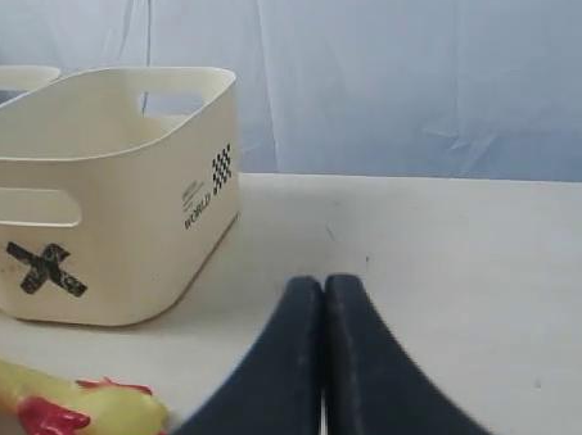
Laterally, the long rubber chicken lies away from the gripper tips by 11 cm left.
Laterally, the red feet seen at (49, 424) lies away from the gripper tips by 13 cm left.
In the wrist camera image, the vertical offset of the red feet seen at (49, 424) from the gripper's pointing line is 17 cm down.
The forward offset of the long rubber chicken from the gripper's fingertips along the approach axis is 17 cm.
